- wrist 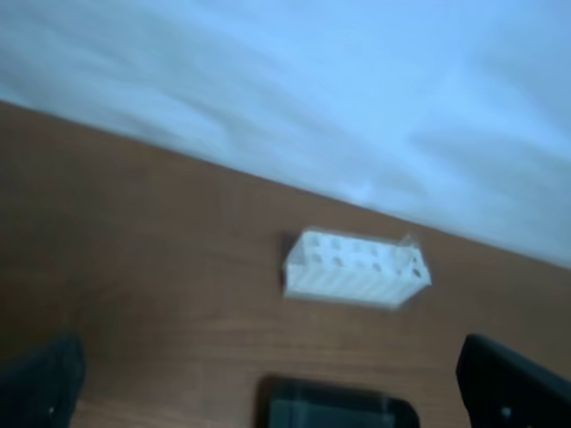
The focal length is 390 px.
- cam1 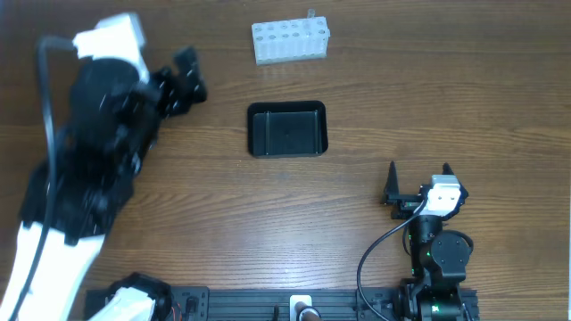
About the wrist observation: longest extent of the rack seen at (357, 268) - 20.0 centimetres
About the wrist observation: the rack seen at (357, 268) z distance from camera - 50.3 centimetres
